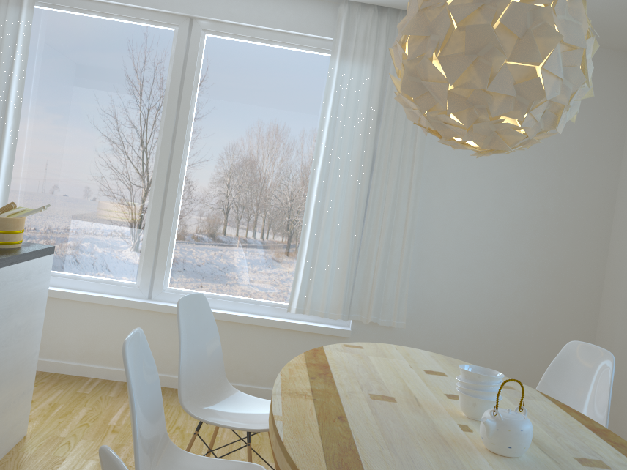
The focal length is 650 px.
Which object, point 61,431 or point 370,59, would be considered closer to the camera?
point 61,431

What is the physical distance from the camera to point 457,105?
6.16ft

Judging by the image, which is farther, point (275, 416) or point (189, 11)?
point (189, 11)

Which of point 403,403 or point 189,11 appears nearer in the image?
point 403,403

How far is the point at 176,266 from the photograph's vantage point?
4.41 meters

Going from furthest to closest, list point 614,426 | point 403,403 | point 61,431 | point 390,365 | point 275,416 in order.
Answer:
point 614,426
point 61,431
point 390,365
point 403,403
point 275,416

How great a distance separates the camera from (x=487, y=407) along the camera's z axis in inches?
84.3

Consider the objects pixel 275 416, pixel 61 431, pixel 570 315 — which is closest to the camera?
pixel 275 416

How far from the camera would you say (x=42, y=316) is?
10.6 feet

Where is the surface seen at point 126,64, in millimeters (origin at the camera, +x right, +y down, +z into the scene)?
(-1258, -1144, 4305)

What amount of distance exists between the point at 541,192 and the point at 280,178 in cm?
180

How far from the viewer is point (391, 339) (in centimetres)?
444

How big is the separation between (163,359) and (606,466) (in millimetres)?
3054

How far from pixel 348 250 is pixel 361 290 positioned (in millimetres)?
287

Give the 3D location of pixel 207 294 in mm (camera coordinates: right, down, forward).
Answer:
(-716, 402, 4420)

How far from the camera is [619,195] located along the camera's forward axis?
4.45 metres

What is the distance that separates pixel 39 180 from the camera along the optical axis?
4317 mm

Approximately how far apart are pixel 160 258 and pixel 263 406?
184 centimetres

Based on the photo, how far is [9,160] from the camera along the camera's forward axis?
4.18 metres

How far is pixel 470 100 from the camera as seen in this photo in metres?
1.86

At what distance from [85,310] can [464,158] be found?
8.93 feet

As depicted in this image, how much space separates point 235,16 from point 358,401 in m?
2.94

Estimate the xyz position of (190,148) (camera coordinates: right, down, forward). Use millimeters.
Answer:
(-830, -588, 4363)
